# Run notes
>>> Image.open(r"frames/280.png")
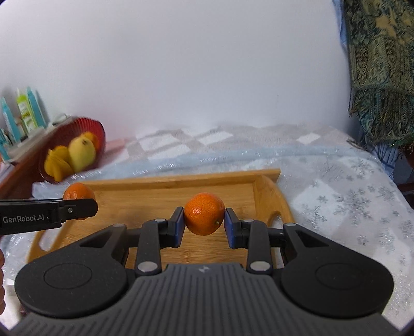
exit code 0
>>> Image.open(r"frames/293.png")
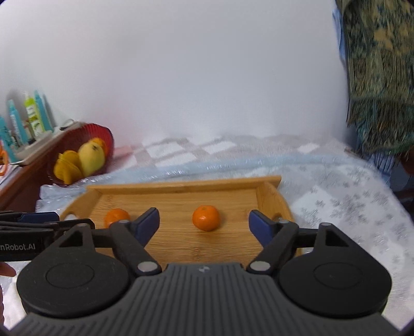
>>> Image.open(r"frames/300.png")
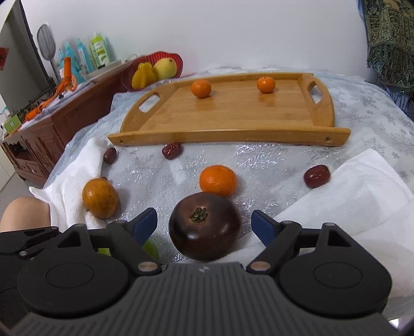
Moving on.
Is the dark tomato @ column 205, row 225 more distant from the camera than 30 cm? No.
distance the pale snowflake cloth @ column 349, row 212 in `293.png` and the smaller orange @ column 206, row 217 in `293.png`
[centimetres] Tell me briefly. Roughly 22.9 cm in a straight line.
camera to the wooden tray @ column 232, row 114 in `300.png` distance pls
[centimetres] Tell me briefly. Looks like 30.8 cm.
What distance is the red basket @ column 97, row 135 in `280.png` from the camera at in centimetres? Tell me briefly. About 45.0 cm from the camera.
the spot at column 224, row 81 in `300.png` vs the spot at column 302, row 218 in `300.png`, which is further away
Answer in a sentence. I think the spot at column 224, row 81 in `300.png`.
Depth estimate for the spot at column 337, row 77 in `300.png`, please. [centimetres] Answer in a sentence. It's about 41.2 cm away.
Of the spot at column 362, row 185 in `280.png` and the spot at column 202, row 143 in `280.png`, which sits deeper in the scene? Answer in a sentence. It's the spot at column 202, row 143 in `280.png`.
